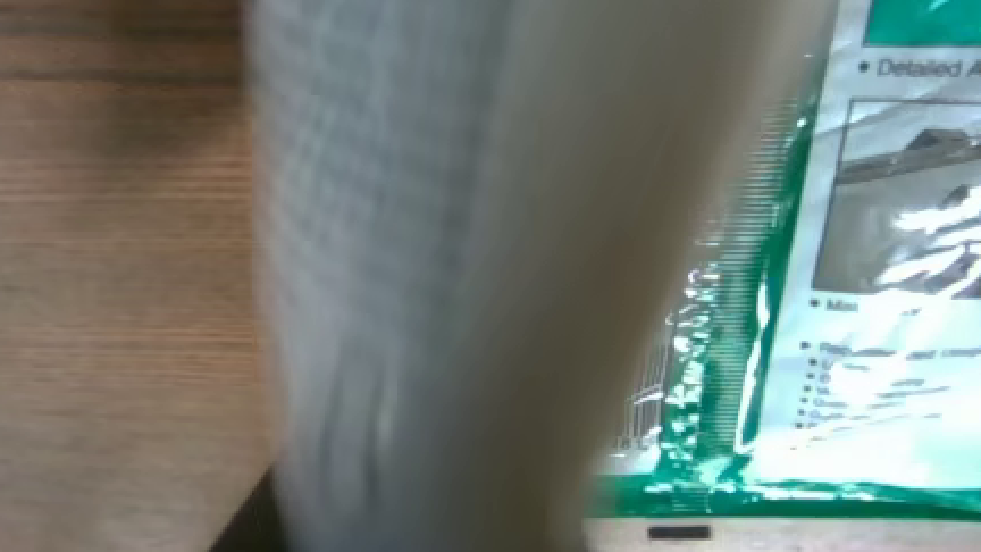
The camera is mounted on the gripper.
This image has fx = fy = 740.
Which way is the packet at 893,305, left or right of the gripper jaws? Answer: Right
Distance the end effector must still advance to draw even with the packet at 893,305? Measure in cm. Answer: 5.2cm
